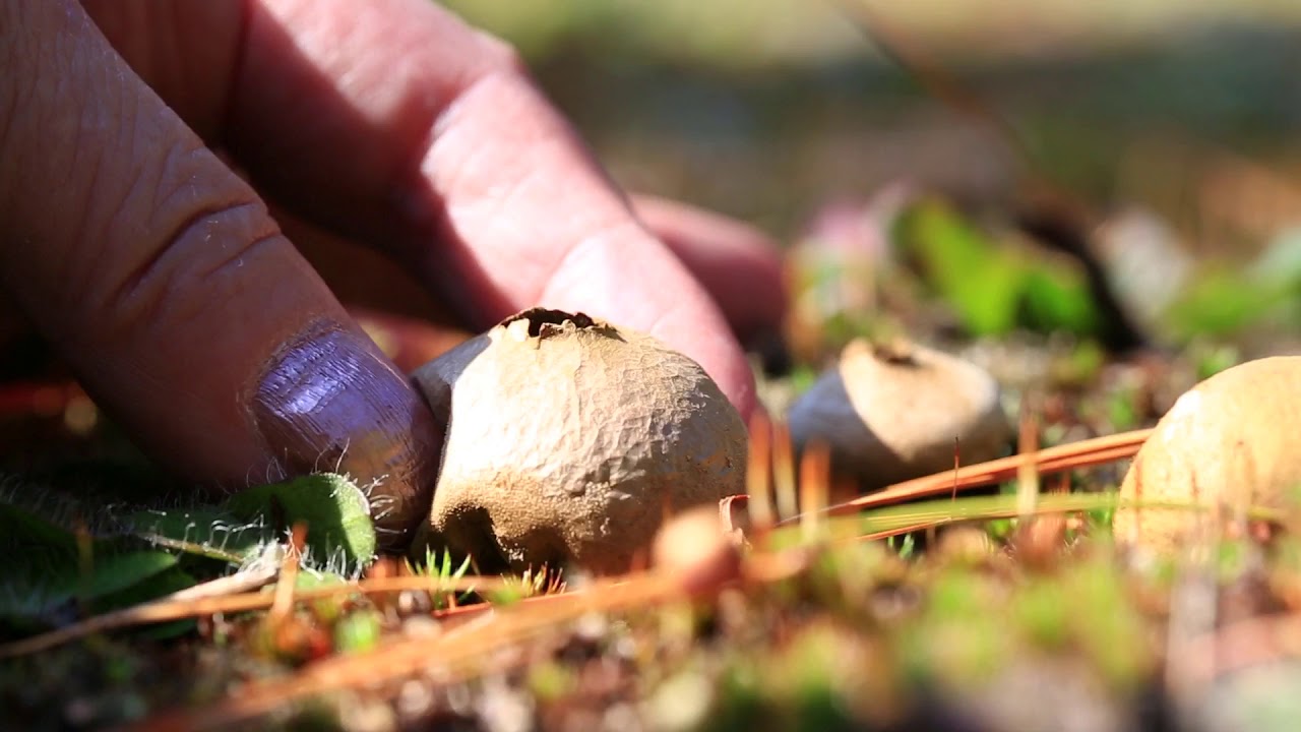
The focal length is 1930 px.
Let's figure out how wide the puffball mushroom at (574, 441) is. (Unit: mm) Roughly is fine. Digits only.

25

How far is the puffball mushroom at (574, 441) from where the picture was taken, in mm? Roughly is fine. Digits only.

159

